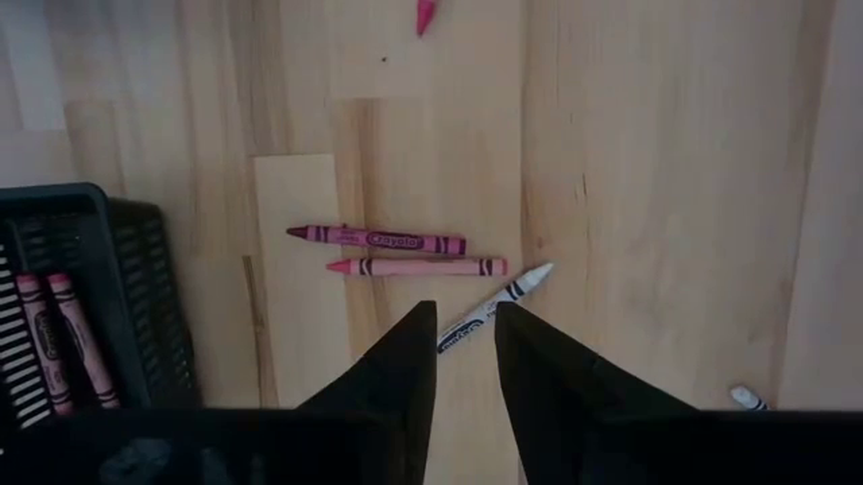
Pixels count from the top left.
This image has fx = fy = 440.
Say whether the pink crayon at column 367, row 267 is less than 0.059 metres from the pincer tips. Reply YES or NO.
NO
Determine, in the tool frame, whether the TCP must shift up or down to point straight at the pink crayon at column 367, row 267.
down
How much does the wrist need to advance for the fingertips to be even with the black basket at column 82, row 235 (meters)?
0.122
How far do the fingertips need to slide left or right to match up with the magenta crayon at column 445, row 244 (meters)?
left: 0.005
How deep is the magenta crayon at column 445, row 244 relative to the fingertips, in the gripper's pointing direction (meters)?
0.110
